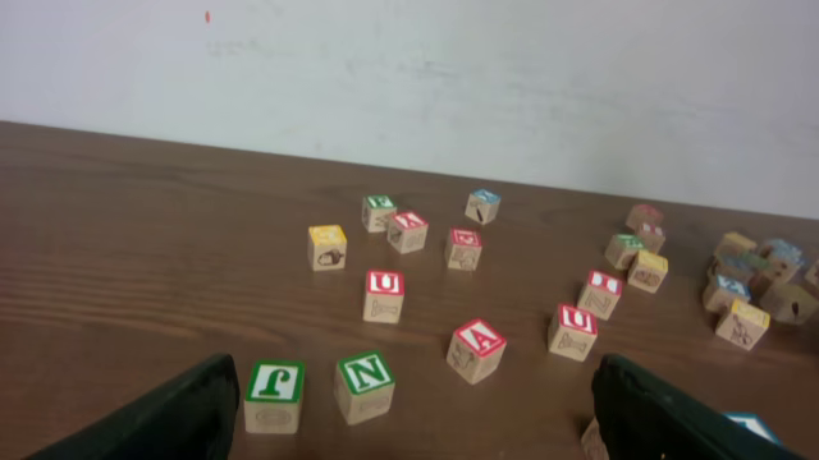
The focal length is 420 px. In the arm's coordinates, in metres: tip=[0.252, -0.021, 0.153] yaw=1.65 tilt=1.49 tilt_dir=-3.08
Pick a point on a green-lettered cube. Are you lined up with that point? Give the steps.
Green-lettered cube: at (365, 381)
Where the gripper would land if it went straight down: below the image
Gap right in the image ≈ -0.003 m
Gap up in the image ≈ 0.108 m
Image right, in the arm's axes = (cos(yaw), sin(yaw)) = (cos(1.65), sin(1.65)) = (-0.079, 0.997)
Image up, in the arm's axes = (-sin(yaw), cos(yaw)) = (-0.997, -0.079)
Move = gap right * image right + gap up * image up = -0.003 * (-0.079, 0.997) + 0.108 * (-0.997, -0.079) = (-0.107, -0.012) m
Goal = tip + move = (0.252, -0.021) + (-0.107, -0.012) = (0.145, -0.033) m
Length of the move = sqrt((-0.107)^2 + (-0.012)^2) = 0.108 m
Lined up (within 0.02 m)? 0.108 >= 0.02, so no
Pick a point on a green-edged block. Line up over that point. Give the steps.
Green-edged block: at (277, 378)
Where the gripper would land if it went straight down: below the image
Gap right in the image ≈ -0.056 m
Gap up in the image ≈ 0.102 m
Image right, in the arm's axes = (cos(yaw), sin(yaw)) = (cos(1.65), sin(1.65)) = (-0.079, 0.997)
Image up, in the arm's axes = (-sin(yaw), cos(yaw)) = (-0.997, -0.079)
Move = gap right * image right + gap up * image up = -0.056 * (-0.079, 0.997) + 0.102 * (-0.997, -0.079) = (-0.097, -0.064) m
Goal = tip + move = (0.252, -0.021) + (-0.097, -0.064) = (0.155, -0.085) m
Length of the move = sqrt((-0.097)^2 + (-0.064)^2) = 0.116 m
Lined up before the move (within 0.02 m)? 0.116 >= 0.02, so no
